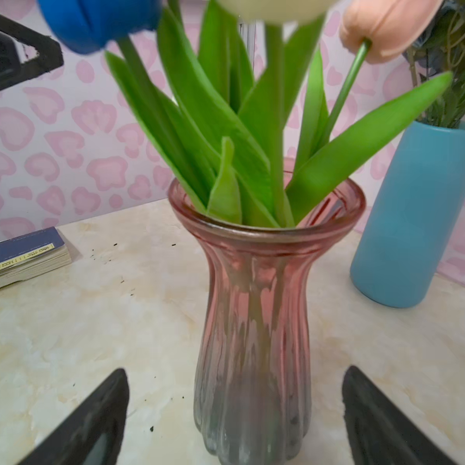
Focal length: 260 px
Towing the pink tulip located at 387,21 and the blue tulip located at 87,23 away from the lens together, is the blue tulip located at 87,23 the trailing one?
yes
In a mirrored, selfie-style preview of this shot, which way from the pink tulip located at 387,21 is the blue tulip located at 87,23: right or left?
right
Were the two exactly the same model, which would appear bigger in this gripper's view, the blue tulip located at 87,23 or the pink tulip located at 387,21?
the blue tulip
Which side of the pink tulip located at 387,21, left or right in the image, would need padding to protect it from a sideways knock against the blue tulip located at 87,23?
left
